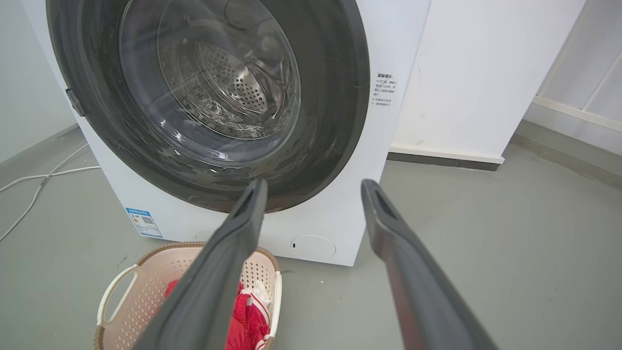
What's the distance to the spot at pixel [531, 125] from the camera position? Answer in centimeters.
119.1 cm

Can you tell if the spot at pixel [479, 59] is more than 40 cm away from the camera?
Yep

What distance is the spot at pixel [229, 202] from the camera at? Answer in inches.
19.0 in

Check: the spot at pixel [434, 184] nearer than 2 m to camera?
Yep

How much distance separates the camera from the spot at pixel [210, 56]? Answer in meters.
0.402 m

